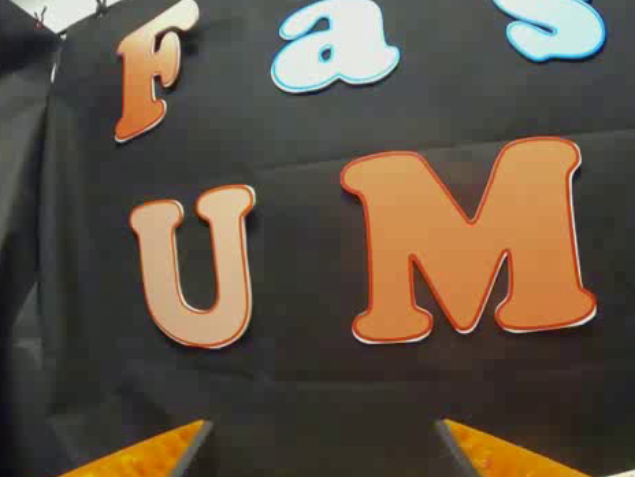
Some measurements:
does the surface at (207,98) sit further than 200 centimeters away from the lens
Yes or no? No.
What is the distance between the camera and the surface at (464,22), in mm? 642 millimeters.
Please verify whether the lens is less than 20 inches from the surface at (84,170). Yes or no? No.
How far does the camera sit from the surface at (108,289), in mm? 860 millimeters.
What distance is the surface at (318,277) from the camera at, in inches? 27.9 inches.
